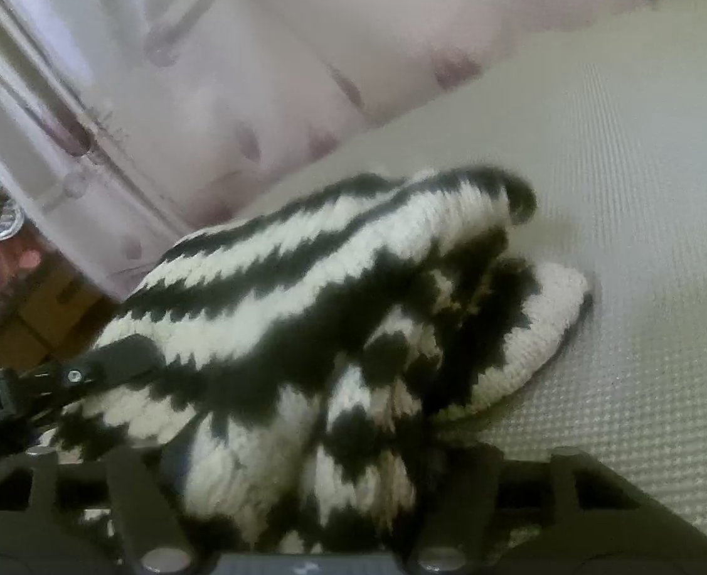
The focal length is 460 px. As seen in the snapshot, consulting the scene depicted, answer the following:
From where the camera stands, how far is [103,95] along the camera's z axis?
711 millimetres

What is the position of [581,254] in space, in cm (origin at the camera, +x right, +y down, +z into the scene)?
(9.3, -1.4, 17.7)

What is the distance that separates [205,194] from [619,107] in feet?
2.406

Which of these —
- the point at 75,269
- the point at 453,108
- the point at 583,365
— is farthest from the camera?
the point at 75,269

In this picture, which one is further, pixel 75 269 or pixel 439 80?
pixel 75 269

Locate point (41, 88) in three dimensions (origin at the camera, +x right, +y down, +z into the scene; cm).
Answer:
(-61.9, -42.0, 75.1)

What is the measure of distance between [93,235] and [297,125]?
0.710 m

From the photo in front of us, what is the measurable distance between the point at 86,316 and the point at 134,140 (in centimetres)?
55.3

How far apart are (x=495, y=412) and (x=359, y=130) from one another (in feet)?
1.864

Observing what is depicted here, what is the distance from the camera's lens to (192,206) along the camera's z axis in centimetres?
84.7

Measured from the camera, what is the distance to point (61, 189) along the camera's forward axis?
104.3 cm

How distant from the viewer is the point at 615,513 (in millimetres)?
63

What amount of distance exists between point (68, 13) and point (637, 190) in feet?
2.895

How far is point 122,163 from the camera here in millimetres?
799

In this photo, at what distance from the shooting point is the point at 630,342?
13.2 centimetres

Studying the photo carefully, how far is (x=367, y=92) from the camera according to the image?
585 millimetres

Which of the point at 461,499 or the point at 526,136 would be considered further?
the point at 526,136

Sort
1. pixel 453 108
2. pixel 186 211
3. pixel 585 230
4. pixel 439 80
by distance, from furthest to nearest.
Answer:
1. pixel 186 211
2. pixel 439 80
3. pixel 453 108
4. pixel 585 230

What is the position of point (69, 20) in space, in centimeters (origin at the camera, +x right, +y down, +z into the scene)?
(-48.3, -48.5, 63.0)

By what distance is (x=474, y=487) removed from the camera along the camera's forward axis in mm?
75

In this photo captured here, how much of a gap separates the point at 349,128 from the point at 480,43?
0.233 meters

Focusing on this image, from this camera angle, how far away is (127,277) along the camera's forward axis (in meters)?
1.136
